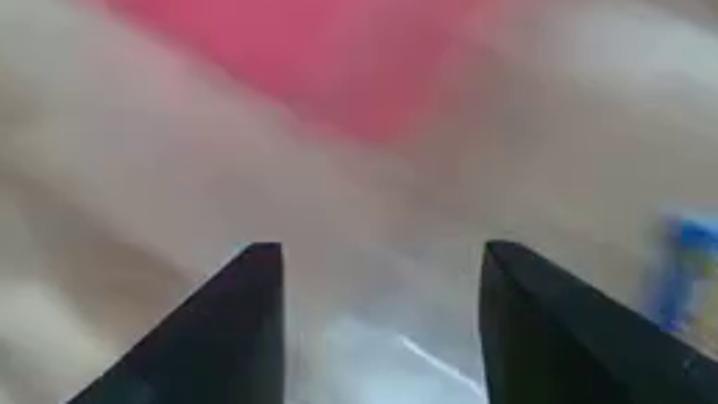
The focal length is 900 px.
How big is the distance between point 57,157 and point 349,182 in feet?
0.46

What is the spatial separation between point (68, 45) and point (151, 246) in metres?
0.12

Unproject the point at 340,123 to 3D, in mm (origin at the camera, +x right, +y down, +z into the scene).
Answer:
(-8, -31, 354)

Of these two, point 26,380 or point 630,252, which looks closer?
point 630,252

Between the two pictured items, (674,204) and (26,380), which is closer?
(674,204)

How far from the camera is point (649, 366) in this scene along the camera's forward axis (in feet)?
0.25

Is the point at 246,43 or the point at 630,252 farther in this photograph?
the point at 246,43

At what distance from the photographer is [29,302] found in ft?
1.24

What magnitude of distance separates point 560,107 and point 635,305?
7.4 cm

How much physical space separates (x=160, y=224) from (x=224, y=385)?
306mm

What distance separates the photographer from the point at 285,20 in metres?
0.38

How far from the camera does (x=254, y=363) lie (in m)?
0.08

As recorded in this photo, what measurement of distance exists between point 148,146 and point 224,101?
38 mm

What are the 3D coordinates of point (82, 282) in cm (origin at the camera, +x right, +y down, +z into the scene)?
(-11.6, 3.3, 37.2)

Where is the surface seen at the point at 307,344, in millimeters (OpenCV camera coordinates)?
(-20, 51, 332)

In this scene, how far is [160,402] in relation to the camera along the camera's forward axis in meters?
0.07

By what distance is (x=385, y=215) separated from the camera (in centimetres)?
33.7

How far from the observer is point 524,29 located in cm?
33.9

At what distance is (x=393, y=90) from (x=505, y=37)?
0.05 metres

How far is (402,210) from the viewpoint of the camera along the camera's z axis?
1.100ft

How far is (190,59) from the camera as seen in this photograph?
0.39 m
